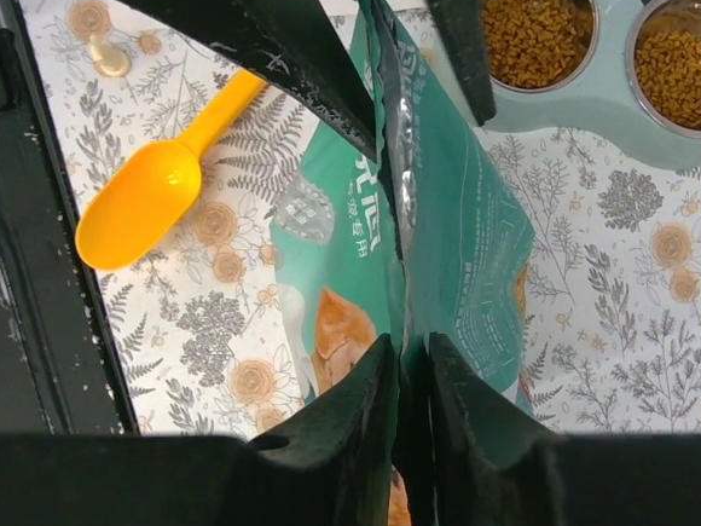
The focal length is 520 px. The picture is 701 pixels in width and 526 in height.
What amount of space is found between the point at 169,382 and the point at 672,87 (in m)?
0.529

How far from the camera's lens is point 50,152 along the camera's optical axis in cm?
52.5

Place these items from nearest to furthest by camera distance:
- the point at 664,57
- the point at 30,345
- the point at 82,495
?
the point at 82,495
the point at 664,57
the point at 30,345

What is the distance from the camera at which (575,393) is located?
18.34 inches

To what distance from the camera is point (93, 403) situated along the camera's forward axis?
1.623 feet

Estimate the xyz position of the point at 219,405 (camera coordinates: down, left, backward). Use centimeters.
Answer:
(13.0, 11.7, -48.9)

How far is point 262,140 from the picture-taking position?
0.495m

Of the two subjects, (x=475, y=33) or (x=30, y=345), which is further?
(x=30, y=345)

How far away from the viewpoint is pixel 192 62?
50.2 centimetres

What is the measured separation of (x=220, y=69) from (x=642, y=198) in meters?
0.412

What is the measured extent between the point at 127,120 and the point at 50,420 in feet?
0.912

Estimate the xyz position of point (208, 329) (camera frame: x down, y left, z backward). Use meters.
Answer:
(0.061, 0.127, -0.492)

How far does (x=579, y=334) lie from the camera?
0.468m

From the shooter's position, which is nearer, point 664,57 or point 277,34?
point 277,34

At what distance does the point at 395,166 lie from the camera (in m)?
0.132

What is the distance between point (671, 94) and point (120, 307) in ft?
1.761

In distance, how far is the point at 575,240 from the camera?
0.471 metres

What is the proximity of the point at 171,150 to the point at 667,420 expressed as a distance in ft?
1.677

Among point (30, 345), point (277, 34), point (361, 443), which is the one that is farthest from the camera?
point (30, 345)

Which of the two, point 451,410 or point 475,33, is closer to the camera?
point 451,410

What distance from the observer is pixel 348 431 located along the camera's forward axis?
0.257 ft

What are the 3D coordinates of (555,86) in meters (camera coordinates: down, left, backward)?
(-0.151, -0.175, -0.430)

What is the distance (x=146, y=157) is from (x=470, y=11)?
397 mm
